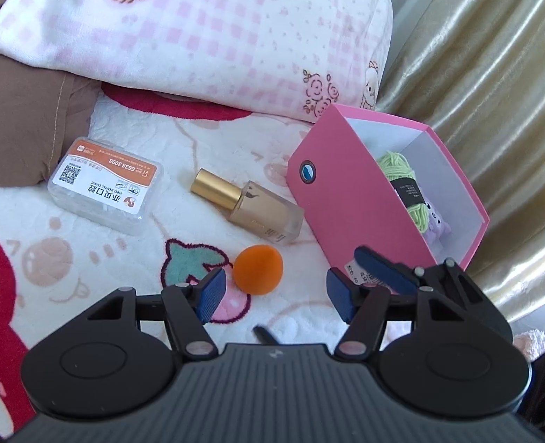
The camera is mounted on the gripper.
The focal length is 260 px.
sensor-to-white fleece blanket located at (96, 248) distance ... 172 millimetres
sensor-to-orange makeup sponge located at (258, 269) distance ... 196 millimetres
sensor-to-point (140, 112) distance ... 246 millimetres
sensor-to-pink box located at (345, 191) distance ... 240 millimetres
sensor-to-foundation bottle located at (249, 206) distance ... 236 millimetres
sensor-to-pink checked pillow located at (201, 48) distance ... 211 millimetres
